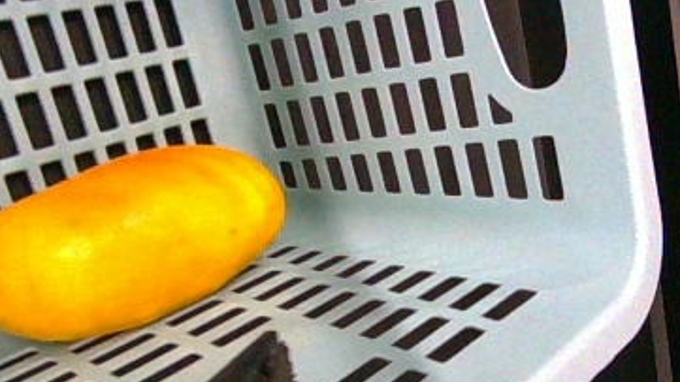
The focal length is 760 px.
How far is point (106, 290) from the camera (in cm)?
25.4
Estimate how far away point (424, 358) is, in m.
0.234
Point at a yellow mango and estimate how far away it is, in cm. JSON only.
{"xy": [138, 238], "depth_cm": 25.9}
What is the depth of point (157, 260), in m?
0.263
